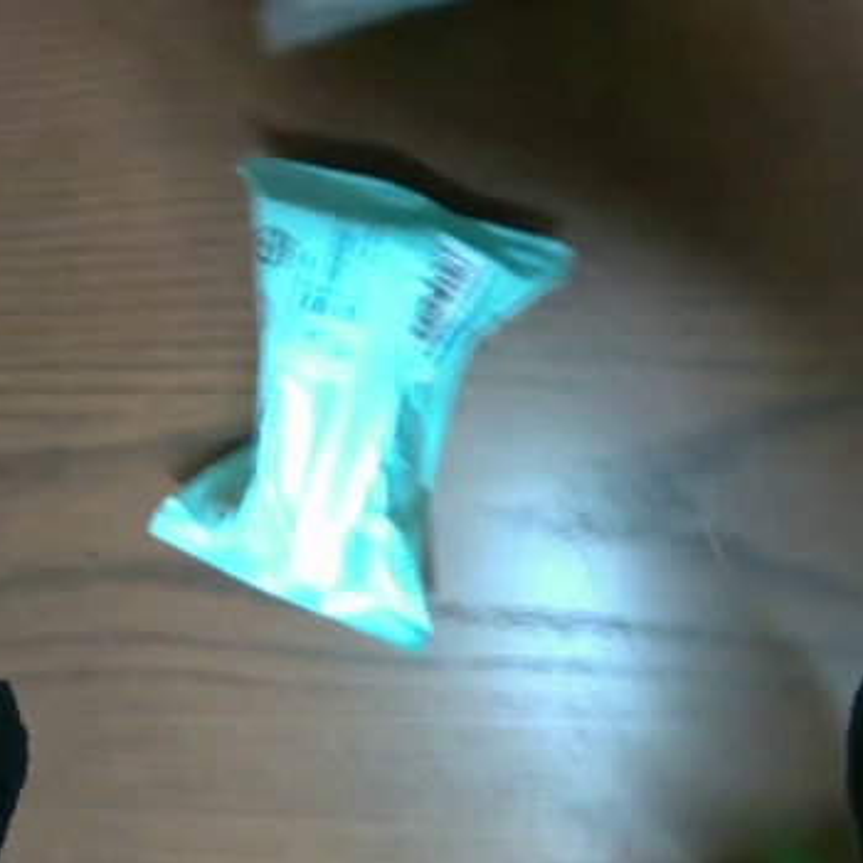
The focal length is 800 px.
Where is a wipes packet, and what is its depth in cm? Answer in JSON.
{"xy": [398, 279], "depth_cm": 19.8}
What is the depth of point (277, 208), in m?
0.198
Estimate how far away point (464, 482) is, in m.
0.242
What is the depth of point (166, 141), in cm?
23.2
